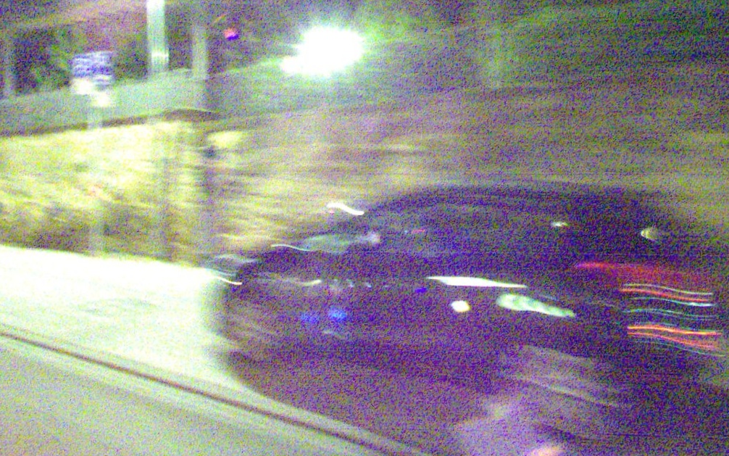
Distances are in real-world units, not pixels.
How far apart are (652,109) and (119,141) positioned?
955 centimetres

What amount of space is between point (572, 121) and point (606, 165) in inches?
24.3

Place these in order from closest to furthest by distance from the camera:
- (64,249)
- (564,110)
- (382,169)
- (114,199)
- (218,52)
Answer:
(564,110) → (382,169) → (114,199) → (64,249) → (218,52)

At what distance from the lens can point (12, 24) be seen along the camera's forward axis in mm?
18316

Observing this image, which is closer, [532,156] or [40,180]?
[532,156]

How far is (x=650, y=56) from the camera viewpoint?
30.1 ft

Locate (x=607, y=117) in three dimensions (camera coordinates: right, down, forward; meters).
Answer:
(2.66, -1.18, 8.02)

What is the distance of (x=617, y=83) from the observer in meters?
7.97

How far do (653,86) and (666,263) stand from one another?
420 cm

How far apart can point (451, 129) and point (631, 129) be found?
86.7 inches

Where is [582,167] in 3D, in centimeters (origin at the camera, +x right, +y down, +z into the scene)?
(242, -66, 821)

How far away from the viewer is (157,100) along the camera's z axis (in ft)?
46.5

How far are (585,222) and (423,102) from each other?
17.7ft

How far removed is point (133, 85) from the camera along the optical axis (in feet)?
47.8

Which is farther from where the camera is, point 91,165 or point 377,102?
point 91,165

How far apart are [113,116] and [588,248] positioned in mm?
12865

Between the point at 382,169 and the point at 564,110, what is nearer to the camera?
the point at 564,110

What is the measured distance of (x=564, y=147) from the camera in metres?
8.30

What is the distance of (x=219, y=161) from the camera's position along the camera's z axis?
11.1 metres

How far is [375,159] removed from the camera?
988 cm

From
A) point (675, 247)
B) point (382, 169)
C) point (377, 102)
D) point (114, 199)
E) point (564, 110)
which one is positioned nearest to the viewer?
point (675, 247)

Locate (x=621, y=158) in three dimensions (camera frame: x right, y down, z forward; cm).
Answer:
(277, -75, 797)

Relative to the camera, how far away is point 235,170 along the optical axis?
11.5 meters
